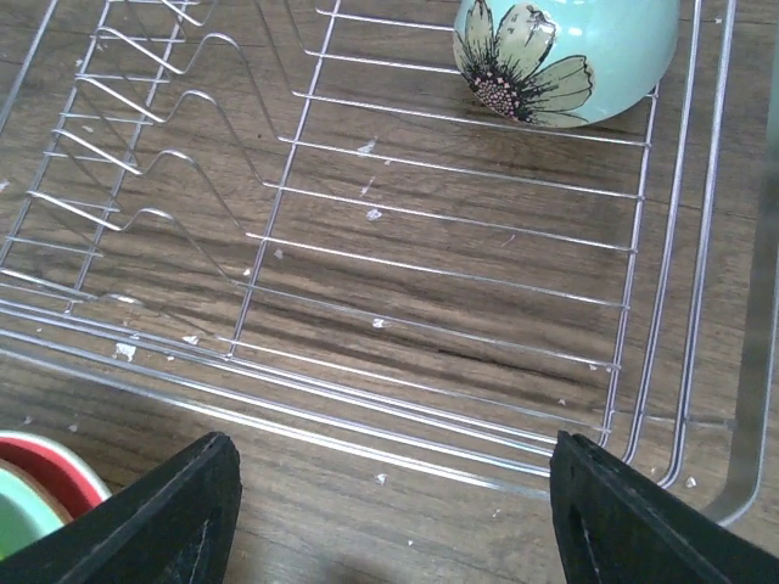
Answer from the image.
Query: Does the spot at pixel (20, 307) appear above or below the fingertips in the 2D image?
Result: In the 2D image, the spot at pixel (20, 307) is above the fingertips.
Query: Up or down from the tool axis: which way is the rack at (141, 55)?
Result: It's up in the gripper's frame.
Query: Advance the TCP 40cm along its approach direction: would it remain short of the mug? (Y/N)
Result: N
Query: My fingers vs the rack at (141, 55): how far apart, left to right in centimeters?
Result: It's 18.8cm to the left.
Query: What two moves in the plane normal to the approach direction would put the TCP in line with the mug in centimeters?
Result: About 7.5cm to the right and 7.5cm up.
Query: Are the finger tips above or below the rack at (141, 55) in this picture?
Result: The finger tips appear below the rack at (141, 55) in the picture.
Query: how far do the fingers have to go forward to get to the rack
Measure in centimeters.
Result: 31.6cm forward.
